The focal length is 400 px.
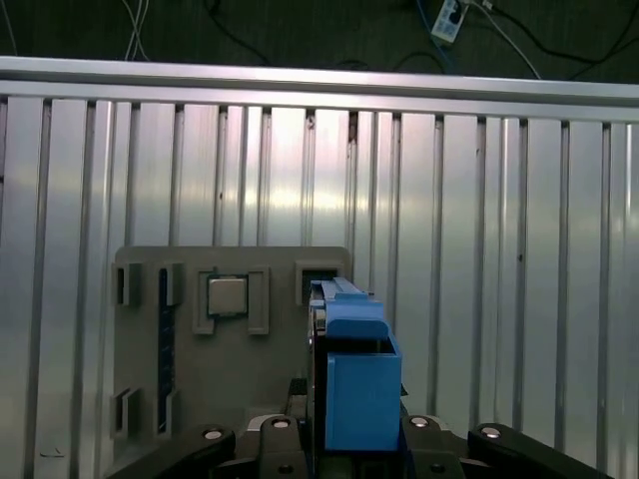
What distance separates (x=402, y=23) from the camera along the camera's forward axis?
1203 millimetres

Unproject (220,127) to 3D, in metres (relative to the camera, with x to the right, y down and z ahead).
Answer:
(-0.090, -0.108, 0.366)

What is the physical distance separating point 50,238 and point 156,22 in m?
1.108

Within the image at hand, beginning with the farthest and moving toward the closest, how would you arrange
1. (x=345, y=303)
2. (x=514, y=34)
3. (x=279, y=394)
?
(x=514, y=34) > (x=279, y=394) > (x=345, y=303)

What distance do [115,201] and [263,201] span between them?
0.134 metres

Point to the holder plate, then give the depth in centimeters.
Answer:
[241,370], 34.7 centimeters

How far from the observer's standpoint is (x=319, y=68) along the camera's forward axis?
119.7cm

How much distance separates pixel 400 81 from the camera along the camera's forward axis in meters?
0.365

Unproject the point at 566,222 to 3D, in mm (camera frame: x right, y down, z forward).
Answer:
(235, -21, 370)

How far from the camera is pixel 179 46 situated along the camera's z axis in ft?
3.925

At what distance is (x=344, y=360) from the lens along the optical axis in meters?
0.112

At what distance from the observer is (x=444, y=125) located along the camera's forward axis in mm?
367

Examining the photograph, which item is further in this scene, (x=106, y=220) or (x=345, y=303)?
(x=106, y=220)

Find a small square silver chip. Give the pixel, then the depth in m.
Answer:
(228,295), 0.340 m

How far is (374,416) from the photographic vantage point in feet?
0.364

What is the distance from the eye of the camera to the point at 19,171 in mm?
357

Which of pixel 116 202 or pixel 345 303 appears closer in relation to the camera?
pixel 345 303

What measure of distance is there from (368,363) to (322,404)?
0.064ft

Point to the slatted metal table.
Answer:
(479, 250)

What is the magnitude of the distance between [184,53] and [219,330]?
1120mm
